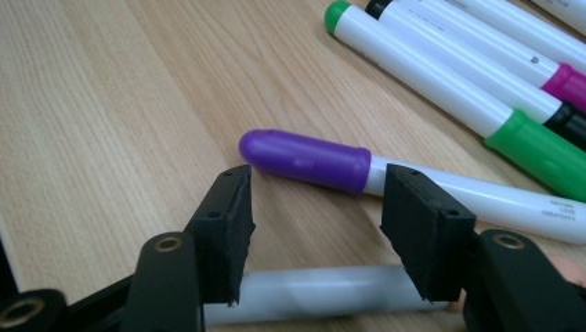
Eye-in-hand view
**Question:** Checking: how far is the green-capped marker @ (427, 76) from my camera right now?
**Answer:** 0.127 meters

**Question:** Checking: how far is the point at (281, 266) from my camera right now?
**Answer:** 0.108 meters

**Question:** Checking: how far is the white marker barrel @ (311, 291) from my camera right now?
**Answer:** 0.097 meters

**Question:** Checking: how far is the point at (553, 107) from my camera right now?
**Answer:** 0.117 meters

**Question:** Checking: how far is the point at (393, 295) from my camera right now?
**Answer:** 0.091 meters

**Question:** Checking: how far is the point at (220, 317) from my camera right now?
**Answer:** 0.089 meters

